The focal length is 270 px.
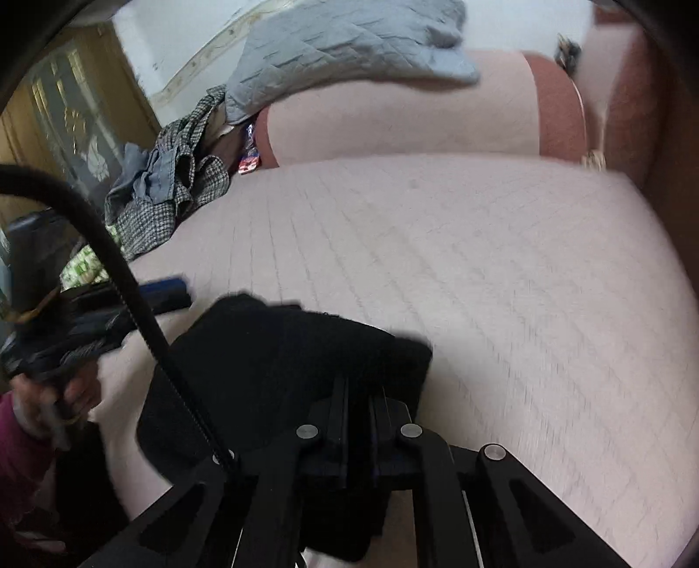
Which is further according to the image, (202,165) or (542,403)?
(202,165)

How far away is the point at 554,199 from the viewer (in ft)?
0.81

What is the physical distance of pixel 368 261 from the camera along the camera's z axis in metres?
0.26

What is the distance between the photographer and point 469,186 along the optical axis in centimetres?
30.4

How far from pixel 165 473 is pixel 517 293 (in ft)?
1.00

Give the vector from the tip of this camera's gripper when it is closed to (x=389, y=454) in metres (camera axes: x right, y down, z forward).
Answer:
(0.010, 0.008, -0.058)

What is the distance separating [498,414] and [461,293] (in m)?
0.10

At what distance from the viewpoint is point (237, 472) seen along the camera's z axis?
0.195 ft

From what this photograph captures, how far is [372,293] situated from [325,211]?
0.587 feet

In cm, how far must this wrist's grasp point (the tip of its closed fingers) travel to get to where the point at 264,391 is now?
5.2

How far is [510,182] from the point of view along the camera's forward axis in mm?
290

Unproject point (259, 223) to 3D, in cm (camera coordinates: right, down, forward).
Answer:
(-14.4, -12.9, 39.7)

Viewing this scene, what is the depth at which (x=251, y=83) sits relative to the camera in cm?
48.3

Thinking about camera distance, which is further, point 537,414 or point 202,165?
point 202,165

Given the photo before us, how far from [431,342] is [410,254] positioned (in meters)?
0.10

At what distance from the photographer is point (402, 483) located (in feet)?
0.21

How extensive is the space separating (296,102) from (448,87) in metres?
0.36

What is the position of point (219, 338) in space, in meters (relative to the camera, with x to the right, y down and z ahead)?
(-0.095, 0.024, 0.179)

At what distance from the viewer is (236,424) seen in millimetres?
136

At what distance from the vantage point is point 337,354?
136mm

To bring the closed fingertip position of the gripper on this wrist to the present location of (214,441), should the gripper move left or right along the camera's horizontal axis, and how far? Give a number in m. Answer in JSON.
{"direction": "left", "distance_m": 0.038}

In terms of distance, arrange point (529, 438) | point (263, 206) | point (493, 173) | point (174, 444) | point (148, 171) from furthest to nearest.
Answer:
point (148, 171), point (263, 206), point (493, 173), point (174, 444), point (529, 438)

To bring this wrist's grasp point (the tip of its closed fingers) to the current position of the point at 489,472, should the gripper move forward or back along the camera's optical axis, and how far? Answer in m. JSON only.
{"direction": "back", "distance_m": 0.073}

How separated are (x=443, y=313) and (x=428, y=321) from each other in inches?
0.54

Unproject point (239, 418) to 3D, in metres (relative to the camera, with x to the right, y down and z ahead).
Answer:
(-0.064, 0.065, 0.138)

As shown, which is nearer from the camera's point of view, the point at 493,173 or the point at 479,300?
the point at 479,300

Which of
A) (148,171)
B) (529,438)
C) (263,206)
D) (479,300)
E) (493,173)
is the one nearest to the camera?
(529,438)
